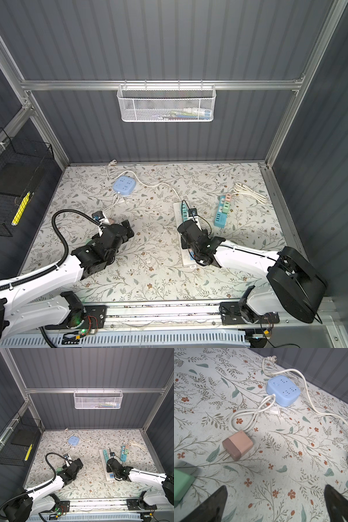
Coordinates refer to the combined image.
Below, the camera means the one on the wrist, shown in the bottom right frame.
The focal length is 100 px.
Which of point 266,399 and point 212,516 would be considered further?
point 266,399

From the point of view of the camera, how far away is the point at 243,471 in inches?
8.01

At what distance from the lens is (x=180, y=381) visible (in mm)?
277

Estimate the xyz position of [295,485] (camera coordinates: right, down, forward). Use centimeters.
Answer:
(7.6, 10.3, 20.6)

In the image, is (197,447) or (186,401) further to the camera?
(186,401)

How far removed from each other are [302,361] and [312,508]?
0.509m

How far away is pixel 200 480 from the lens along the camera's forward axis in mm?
187

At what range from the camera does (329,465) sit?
9.58 inches

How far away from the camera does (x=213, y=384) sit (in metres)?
0.294

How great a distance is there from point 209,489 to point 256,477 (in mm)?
82

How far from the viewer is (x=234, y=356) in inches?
14.92

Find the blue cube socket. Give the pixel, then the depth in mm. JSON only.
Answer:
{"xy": [283, 390], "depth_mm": 299}

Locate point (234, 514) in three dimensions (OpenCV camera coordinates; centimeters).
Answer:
(-4.2, 12.3, 17.1)

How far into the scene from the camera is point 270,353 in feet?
1.473

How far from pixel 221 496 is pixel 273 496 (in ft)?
0.432

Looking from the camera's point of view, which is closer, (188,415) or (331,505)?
(331,505)

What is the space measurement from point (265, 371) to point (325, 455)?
351mm

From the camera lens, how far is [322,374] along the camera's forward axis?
1.345 feet
